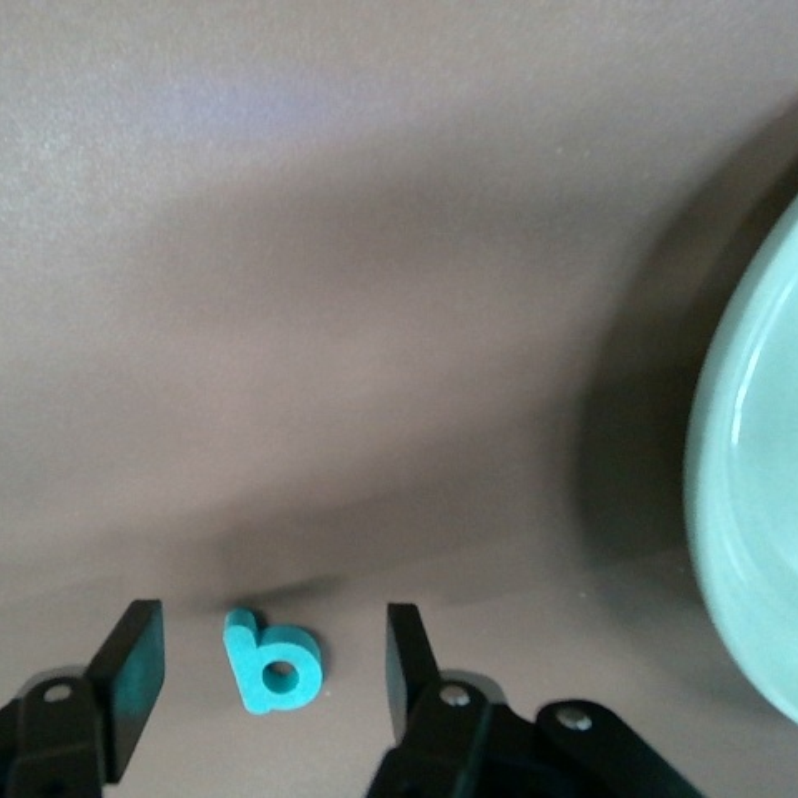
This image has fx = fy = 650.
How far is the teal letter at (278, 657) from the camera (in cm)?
17.5
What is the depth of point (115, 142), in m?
0.145
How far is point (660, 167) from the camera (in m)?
0.149
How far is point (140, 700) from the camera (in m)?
0.140
